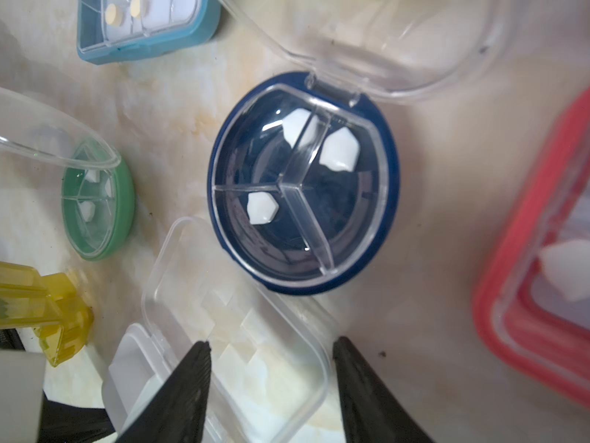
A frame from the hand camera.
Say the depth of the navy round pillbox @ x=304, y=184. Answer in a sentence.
The camera is separated from the navy round pillbox @ x=304, y=184 by 9.7 cm.
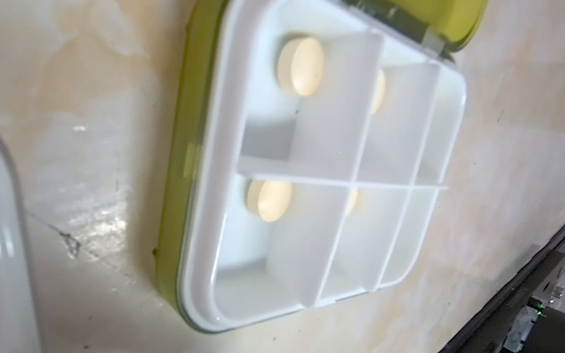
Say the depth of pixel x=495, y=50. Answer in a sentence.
The camera is separated from pixel x=495, y=50 by 18.3 cm.
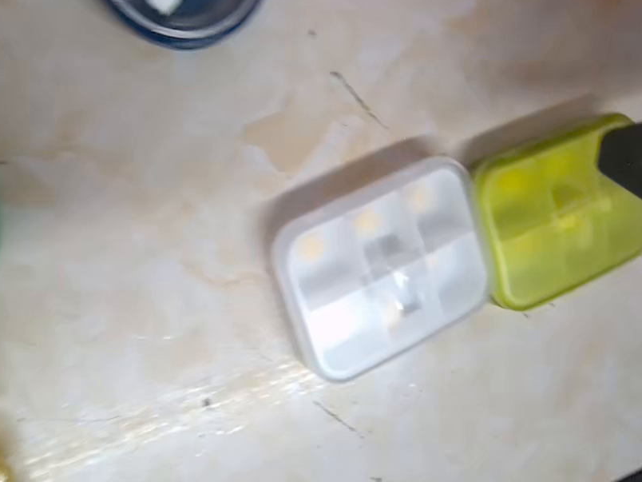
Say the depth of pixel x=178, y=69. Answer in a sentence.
The camera is separated from pixel x=178, y=69 by 21.0 cm.
